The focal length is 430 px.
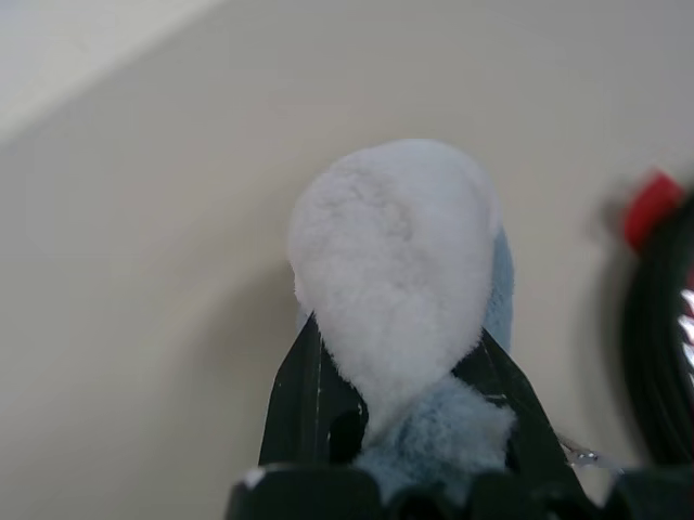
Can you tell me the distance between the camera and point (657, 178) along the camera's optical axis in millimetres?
153

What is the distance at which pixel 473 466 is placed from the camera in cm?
5.8

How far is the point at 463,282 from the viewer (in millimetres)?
67

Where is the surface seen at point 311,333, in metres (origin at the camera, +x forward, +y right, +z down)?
(0.068, -0.006, 0.011)

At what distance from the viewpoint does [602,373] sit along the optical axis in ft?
0.433

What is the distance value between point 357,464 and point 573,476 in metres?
0.031

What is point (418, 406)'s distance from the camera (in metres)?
0.061

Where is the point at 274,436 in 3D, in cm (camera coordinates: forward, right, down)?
(6.0, -1.0, 2.5)

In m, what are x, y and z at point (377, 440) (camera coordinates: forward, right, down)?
(0.062, 0.004, 0.026)

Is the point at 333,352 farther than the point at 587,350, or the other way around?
the point at 587,350

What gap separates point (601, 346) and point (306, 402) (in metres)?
0.115

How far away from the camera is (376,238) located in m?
0.070

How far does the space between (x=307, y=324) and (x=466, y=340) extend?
2.5 centimetres

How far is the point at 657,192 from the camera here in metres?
0.150

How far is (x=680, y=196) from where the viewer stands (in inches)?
5.80

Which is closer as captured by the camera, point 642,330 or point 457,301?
point 457,301

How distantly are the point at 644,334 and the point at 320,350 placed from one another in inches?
4.54

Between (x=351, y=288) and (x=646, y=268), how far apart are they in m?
0.122

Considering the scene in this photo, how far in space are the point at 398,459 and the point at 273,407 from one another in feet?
0.063

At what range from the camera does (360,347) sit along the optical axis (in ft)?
0.210

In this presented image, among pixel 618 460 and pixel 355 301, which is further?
pixel 618 460
